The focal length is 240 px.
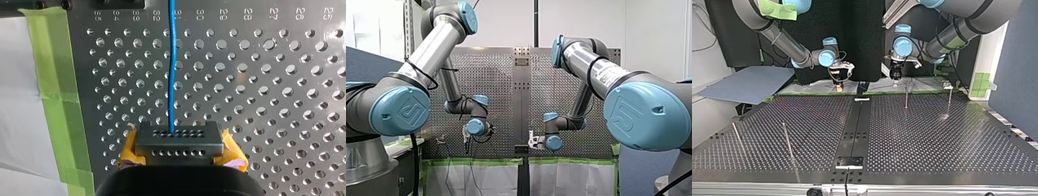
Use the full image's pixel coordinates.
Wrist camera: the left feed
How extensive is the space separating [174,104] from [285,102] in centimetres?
10.4

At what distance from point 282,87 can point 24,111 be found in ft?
0.97

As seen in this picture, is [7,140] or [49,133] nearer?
[49,133]

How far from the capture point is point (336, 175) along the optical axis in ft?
0.77

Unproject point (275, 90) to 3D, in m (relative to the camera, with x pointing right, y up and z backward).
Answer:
(0.091, 0.012, -0.221)

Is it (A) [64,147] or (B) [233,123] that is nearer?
(B) [233,123]

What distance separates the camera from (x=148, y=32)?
23.2 cm

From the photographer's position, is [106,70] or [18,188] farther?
[18,188]

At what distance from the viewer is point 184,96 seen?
0.24m

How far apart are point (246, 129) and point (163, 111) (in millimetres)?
85

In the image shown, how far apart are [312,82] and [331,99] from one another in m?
0.02

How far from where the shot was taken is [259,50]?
0.21 meters

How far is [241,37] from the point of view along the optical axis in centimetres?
21.3

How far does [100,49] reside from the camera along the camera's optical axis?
25.0cm

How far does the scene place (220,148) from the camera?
0.11m

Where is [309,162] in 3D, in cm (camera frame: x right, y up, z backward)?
(12.9, -5.6, -23.7)

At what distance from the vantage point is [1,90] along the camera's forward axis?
0.994 feet
